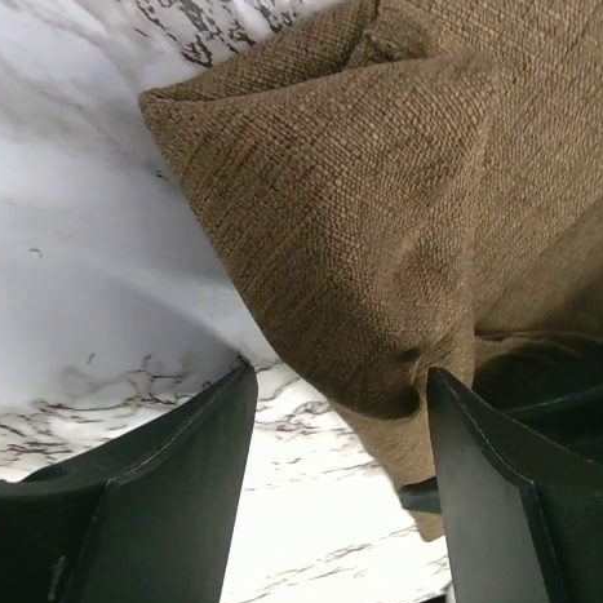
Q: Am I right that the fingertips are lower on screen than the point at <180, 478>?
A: no
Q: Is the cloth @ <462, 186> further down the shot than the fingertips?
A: no
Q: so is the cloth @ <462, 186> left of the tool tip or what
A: no
